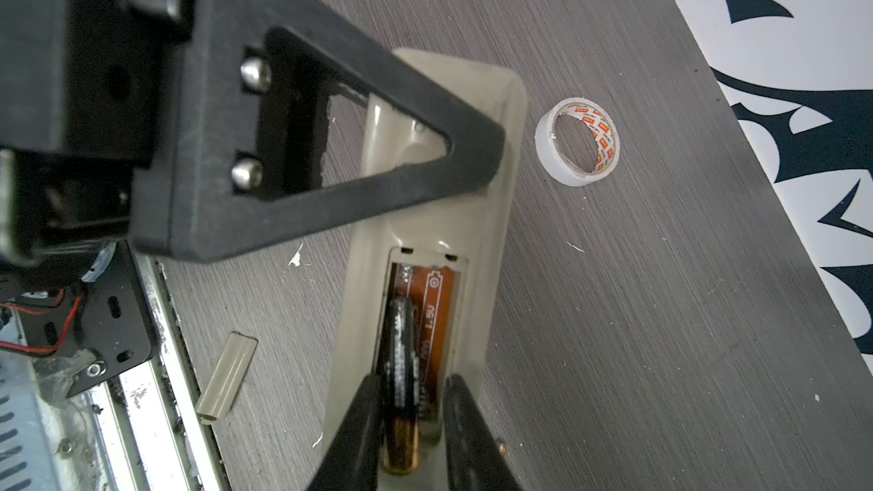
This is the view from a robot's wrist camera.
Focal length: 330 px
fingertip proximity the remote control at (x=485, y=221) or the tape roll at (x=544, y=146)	the remote control
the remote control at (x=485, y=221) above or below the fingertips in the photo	above
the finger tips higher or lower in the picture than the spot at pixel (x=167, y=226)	lower
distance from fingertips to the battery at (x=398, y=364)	1 cm
